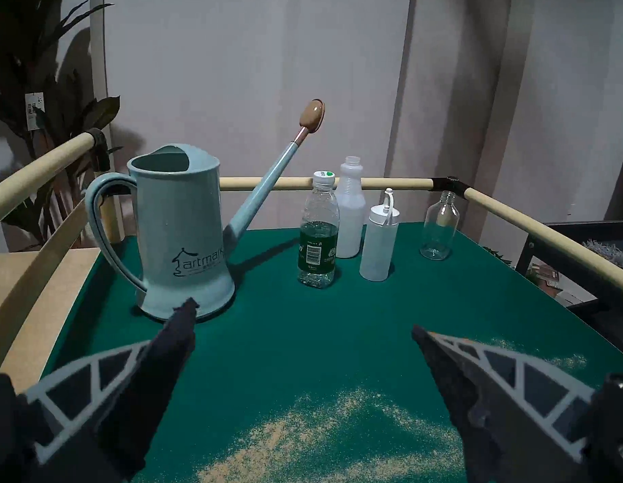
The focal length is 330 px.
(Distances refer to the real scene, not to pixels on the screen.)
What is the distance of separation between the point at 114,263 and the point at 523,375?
430 mm

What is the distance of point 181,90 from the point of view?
1.41m

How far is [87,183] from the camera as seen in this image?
51.93 inches

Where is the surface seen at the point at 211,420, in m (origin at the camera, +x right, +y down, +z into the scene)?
(-0.101, 0.179, 0.315)

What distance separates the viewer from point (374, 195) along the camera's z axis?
172.8cm

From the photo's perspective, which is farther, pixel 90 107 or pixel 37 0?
pixel 90 107

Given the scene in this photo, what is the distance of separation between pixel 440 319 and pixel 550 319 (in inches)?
7.84

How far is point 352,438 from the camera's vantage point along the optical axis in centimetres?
31.2

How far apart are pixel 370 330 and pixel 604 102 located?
10.518 feet

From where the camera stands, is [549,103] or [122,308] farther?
[549,103]

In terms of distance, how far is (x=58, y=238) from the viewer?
38.8cm

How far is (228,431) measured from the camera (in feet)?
1.01

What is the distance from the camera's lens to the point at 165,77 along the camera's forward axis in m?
1.37

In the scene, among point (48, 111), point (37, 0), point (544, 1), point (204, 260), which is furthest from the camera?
point (544, 1)

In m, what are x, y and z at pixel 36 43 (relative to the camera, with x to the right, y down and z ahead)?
(-0.913, -0.659, 0.898)

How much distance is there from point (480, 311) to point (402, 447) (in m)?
0.29

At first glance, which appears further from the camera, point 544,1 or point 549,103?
point 549,103

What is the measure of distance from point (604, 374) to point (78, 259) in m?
0.90

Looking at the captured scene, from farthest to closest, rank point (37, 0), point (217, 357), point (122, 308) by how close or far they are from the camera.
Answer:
1. point (37, 0)
2. point (122, 308)
3. point (217, 357)

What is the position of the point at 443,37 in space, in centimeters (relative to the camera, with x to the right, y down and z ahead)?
(70.9, -110.2, 165.7)

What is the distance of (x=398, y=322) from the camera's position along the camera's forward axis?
480 mm

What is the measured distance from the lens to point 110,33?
122.9cm

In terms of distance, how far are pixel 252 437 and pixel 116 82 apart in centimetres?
155.2
